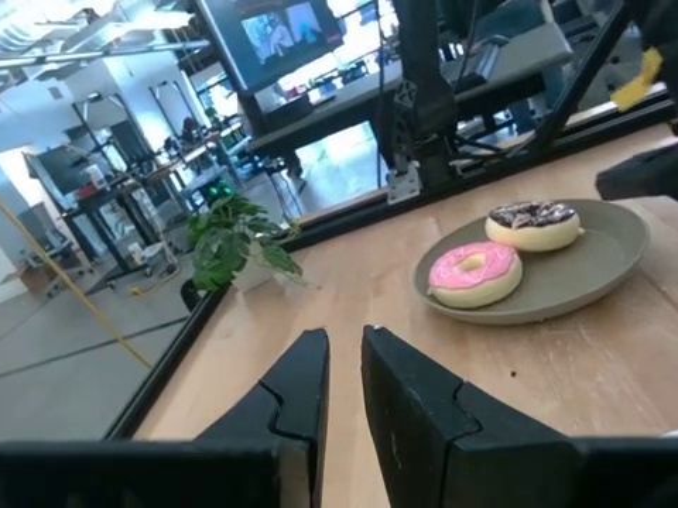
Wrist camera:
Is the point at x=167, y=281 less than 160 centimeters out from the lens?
No.
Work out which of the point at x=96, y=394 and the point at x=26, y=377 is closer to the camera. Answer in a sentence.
Of the point at x=26, y=377 and the point at x=96, y=394, the one nearer the lens is the point at x=96, y=394.
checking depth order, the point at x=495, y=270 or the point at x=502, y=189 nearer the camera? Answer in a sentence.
Comparing the point at x=495, y=270 and the point at x=502, y=189, the smaller distance from the camera belongs to the point at x=495, y=270.
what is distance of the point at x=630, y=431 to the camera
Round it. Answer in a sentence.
The distance between the lens and the point at x=630, y=431 is 27 centimeters.
